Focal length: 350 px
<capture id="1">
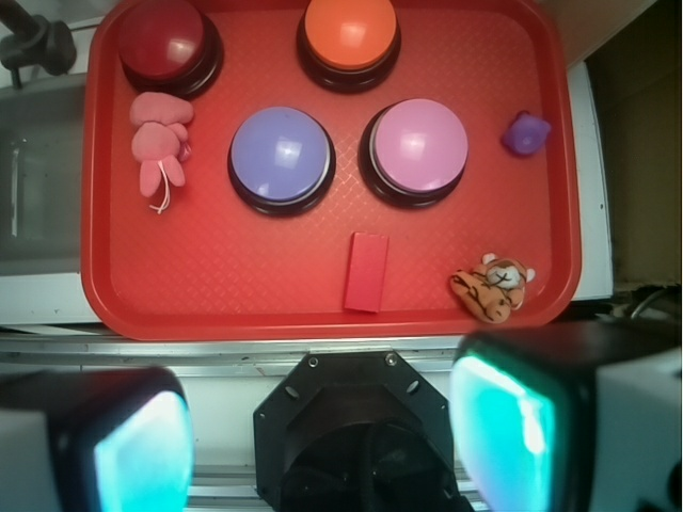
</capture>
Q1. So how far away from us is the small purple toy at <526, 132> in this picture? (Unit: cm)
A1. 27.5 centimetres

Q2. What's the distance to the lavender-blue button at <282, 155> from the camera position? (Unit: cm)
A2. 25.8 centimetres

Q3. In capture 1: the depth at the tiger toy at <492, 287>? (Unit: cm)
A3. 27.0 centimetres

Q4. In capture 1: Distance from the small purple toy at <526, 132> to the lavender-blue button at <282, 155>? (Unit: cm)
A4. 19.7 centimetres

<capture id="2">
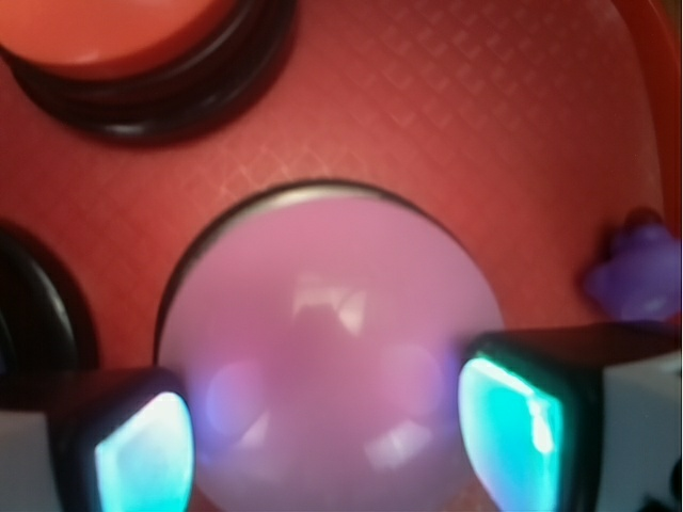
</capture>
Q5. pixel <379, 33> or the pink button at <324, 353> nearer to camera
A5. The pink button at <324, 353>

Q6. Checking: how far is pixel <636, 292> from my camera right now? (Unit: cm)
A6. 9.1 centimetres

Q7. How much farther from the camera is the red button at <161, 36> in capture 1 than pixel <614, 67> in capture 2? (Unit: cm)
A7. 14.9 centimetres

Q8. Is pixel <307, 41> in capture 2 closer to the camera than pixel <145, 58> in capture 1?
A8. Yes

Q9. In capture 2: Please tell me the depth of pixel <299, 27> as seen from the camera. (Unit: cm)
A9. 10.3 centimetres

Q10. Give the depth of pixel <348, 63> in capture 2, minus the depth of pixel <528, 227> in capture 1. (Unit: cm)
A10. -19.1 centimetres

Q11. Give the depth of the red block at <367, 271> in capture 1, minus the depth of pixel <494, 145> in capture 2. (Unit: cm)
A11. 17.2 centimetres

